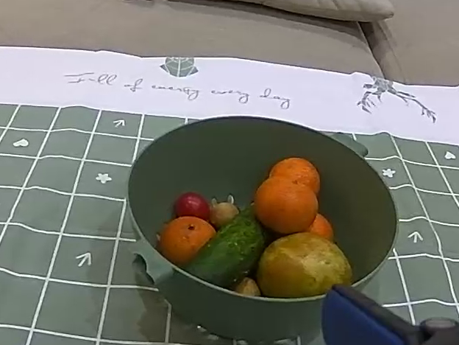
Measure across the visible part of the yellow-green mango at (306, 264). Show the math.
Actual size ≈ 6.4 cm
Endpoints: (257, 268), (349, 261)
Size in the image = sqrt((349 - 257)^2 + (268 - 261)^2) = 92 px
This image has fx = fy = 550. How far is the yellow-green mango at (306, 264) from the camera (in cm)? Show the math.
Depth = focal length * actual size / size in the image = 550 * 6.4 / 92 = 38.3 cm
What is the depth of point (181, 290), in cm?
32.8
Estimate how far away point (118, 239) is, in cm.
44.7
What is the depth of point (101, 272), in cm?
41.7
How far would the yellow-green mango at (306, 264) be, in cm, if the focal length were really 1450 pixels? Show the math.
Depth = focal length * actual size / size in the image = 1450 * 6.4 / 92 = 100.9 cm
